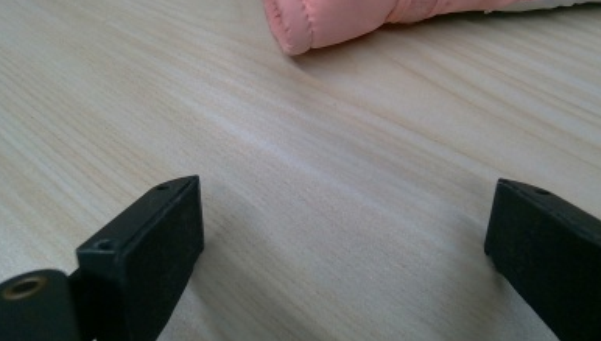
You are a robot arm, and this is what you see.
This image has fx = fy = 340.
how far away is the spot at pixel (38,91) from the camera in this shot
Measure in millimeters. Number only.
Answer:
134
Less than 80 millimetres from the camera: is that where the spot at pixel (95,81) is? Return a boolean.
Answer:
False
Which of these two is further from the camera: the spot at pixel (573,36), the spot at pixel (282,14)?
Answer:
spot at pixel (573,36)
